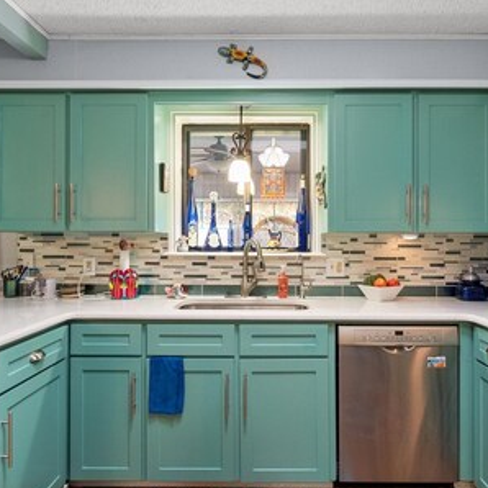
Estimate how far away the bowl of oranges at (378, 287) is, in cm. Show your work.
Opposite edges: (358, 284), (400, 291)
True span: about 25.8 cm
Apparent span = sqrt((400 - 358)^2 + (291 - 284)^2) = 43 px
Focal length: about 490 px
Depth = focal length * true span / apparent span = 490 * 25.8 / 43 = 294.0 cm
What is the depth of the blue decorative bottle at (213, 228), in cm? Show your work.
Opposite edges: (213, 191), (212, 249)
True span: about 38.7 cm
Apparent span = sqrt((213 - 212)^2 + (249 - 191)^2) = 58 px
Depth = focal length * true span / apparent span = 490 * 38.7 / 58 = 326.9 cm
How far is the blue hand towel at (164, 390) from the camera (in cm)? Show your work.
Opposite edges: (166, 356), (166, 416)
True span: about 30.4 cm
Apparent span = 416 - 356 = 60 px
Depth = focal length * true span / apparent span = 490 * 30.4 / 60 = 248.3 cm
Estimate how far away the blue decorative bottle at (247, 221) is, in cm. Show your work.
Opposite edges: (247, 201), (247, 241)
True span: about 26.2 cm
Apparent span = 241 - 201 = 40 px
Depth = focal length * true span / apparent span = 490 * 26.2 / 40 = 320.9 cm
